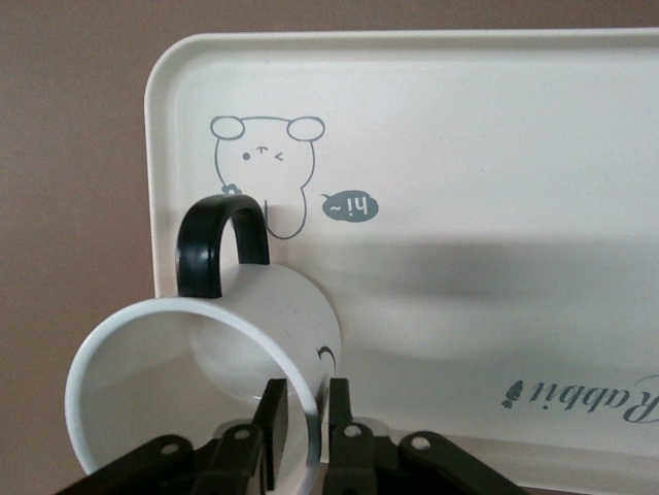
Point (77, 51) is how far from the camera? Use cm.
20.9
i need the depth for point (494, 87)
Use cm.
18.2
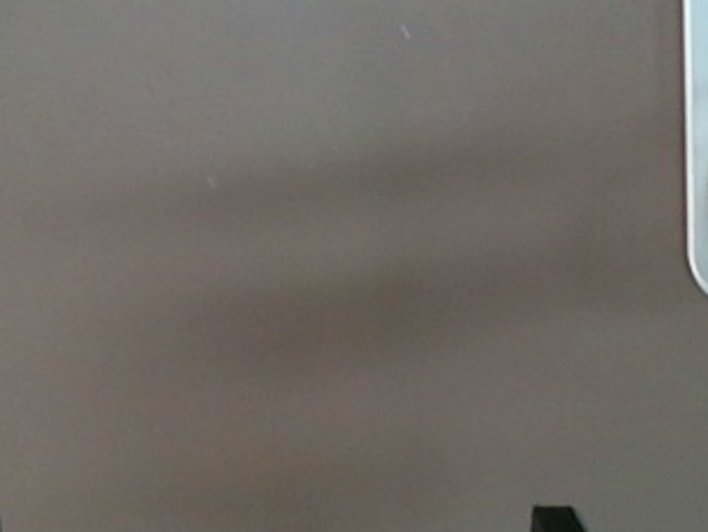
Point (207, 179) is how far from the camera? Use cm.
53.0
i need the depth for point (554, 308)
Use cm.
55.6
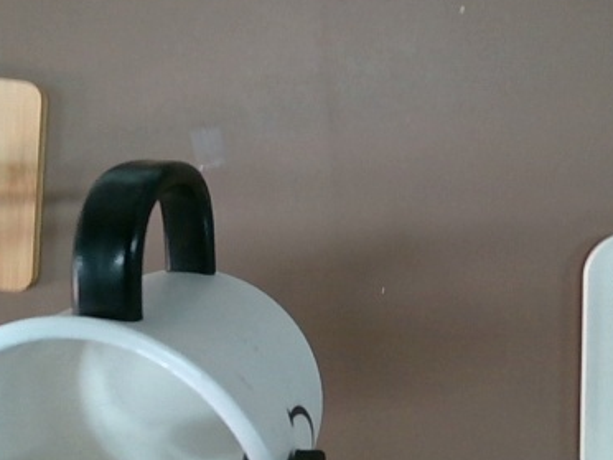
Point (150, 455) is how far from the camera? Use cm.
21.8
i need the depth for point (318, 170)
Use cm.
49.1
